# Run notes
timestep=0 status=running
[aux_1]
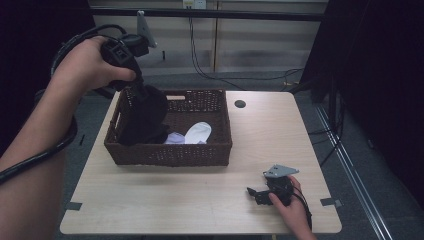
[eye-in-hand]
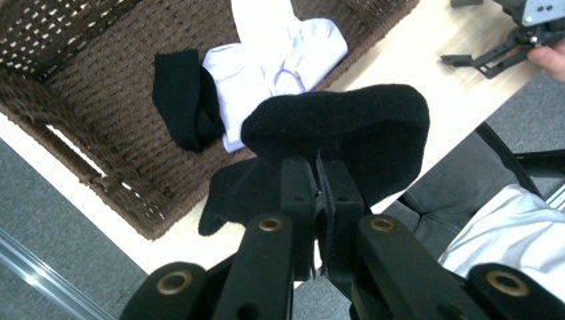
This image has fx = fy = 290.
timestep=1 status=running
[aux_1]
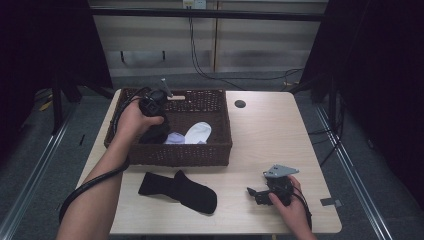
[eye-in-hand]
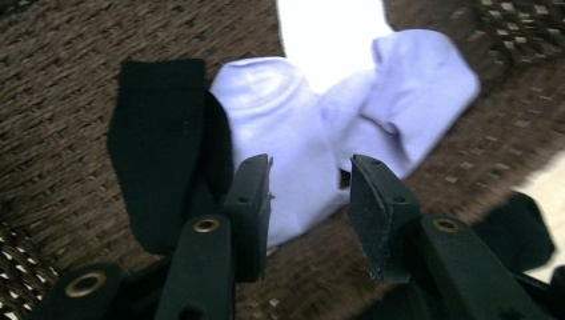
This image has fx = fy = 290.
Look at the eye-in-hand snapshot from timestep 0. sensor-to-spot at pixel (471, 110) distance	446 millimeters
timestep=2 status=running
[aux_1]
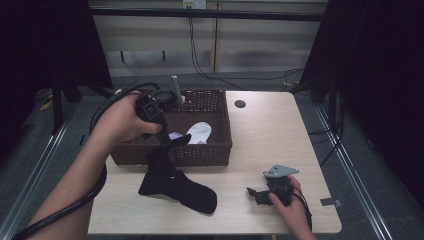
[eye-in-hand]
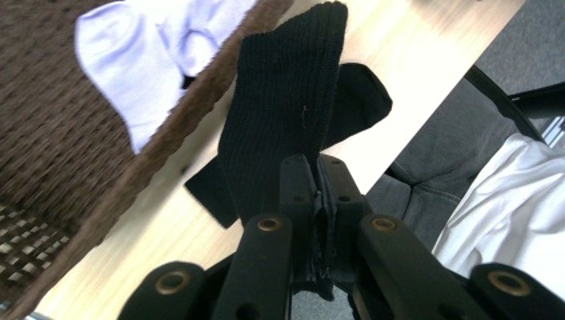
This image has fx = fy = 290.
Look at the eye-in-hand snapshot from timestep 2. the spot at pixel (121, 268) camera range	322 millimeters
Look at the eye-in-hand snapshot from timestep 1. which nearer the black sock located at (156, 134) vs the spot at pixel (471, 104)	the black sock located at (156, 134)
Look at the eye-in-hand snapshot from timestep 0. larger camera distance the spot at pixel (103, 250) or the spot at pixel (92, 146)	the spot at pixel (103, 250)
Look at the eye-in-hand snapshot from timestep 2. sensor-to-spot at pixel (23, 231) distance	262 millimeters
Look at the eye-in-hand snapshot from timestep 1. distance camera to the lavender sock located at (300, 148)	213 millimeters
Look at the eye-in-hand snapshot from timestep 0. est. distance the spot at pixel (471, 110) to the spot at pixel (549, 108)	1097 millimeters
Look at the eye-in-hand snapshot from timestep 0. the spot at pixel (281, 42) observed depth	387 millimeters
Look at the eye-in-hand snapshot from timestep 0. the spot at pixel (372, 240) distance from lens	66 millimeters
